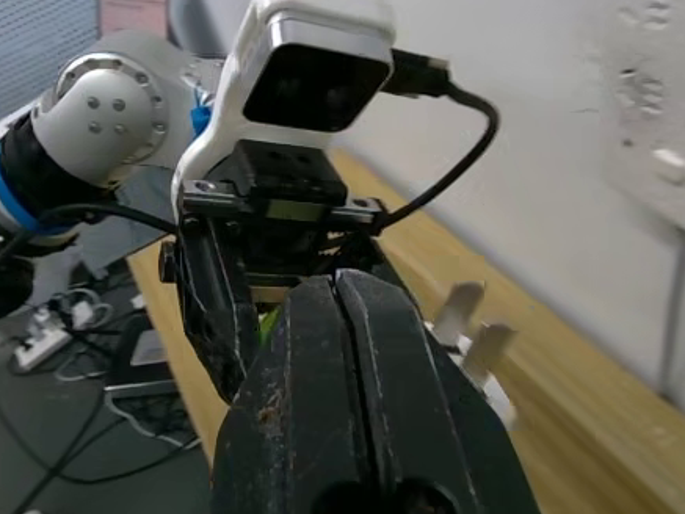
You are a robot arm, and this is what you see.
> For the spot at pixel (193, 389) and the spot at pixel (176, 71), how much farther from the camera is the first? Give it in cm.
24.0 cm.
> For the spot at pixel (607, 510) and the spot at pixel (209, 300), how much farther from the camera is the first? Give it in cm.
21.7 cm.
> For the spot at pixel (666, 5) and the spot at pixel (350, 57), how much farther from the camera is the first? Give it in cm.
5.5 cm.
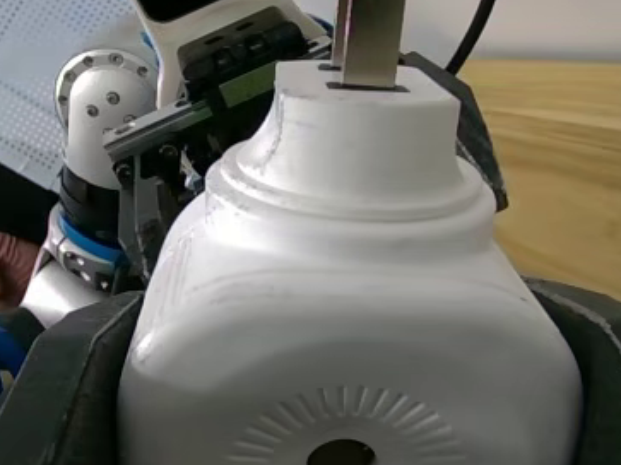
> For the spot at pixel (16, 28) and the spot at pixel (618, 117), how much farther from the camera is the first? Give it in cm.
83.5 cm.
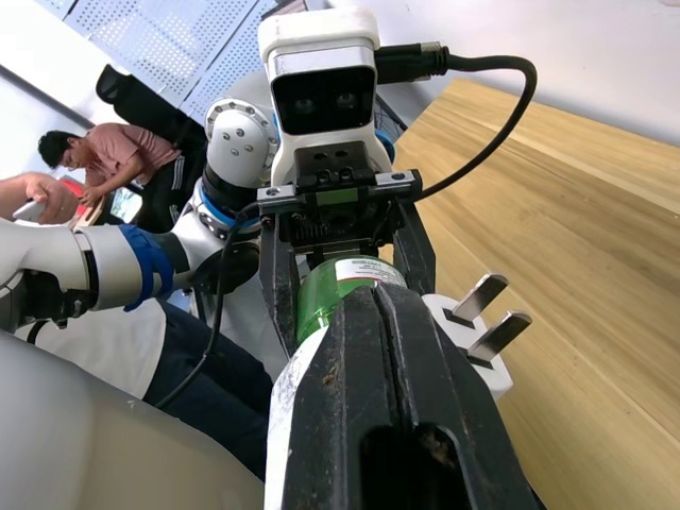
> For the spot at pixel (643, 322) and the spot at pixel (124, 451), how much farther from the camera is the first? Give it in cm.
8.2 cm.
